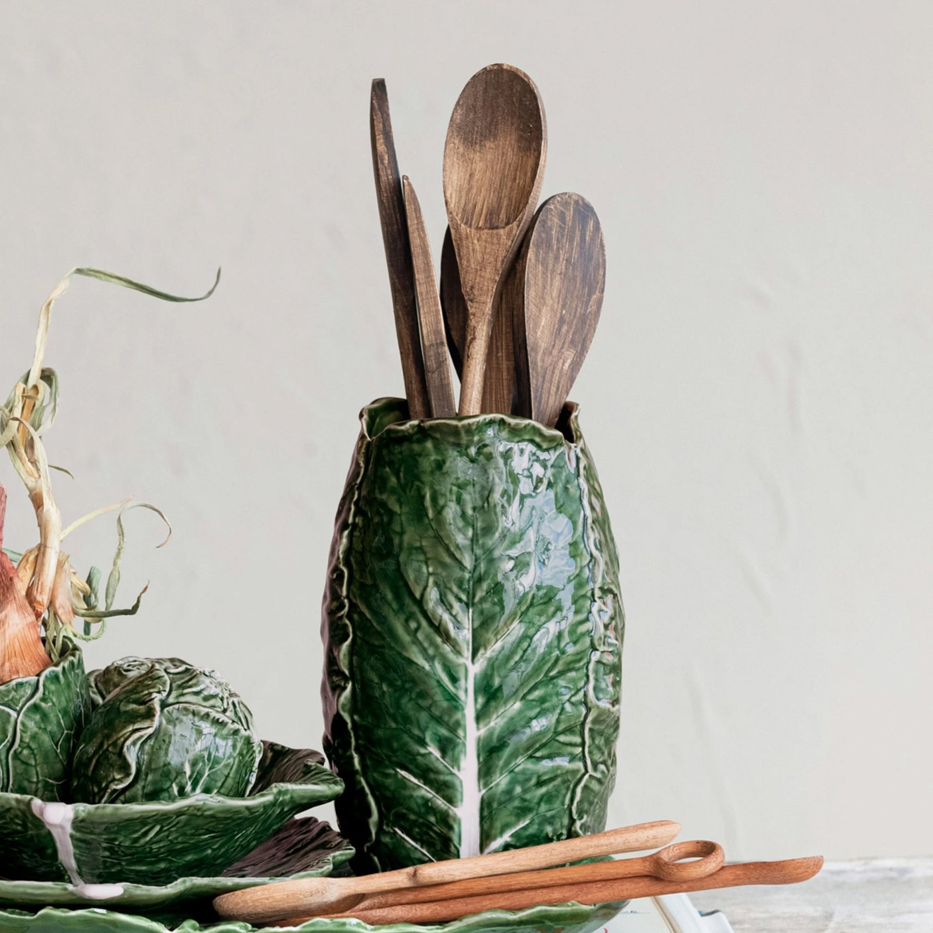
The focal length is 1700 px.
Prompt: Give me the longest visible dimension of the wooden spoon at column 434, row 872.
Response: Roughly 22.8 cm.

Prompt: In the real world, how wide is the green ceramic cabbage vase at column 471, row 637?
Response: Roughly 15.4 cm.

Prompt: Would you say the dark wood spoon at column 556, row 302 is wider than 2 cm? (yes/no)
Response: Yes.

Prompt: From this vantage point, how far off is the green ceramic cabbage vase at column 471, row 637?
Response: Roughly 86.5 cm.

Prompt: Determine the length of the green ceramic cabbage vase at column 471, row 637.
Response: Roughly 22.5 cm.

